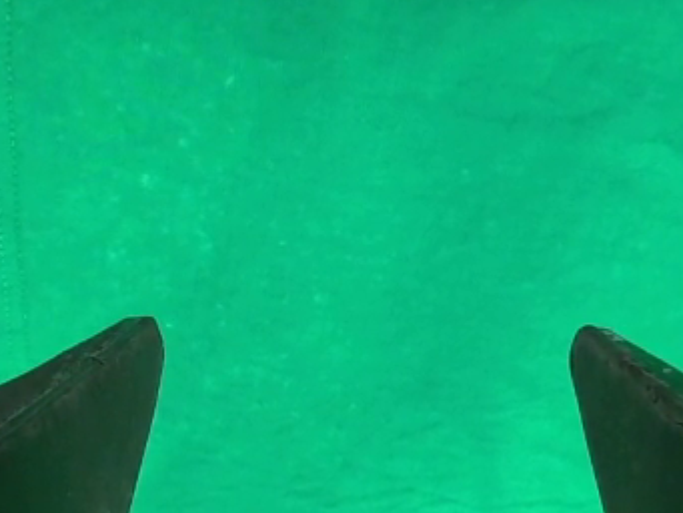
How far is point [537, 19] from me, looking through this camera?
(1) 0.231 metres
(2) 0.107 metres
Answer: (1) 0.231 metres
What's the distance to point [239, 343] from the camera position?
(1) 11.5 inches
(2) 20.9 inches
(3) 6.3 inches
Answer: (1) 11.5 inches
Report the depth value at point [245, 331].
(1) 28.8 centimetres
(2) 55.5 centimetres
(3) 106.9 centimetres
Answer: (1) 28.8 centimetres
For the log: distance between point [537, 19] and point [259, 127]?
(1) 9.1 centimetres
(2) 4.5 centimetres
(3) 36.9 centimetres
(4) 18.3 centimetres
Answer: (1) 9.1 centimetres
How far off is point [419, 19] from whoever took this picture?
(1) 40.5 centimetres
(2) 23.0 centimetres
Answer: (2) 23.0 centimetres
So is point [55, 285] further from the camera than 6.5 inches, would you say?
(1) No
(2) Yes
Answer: (2) Yes
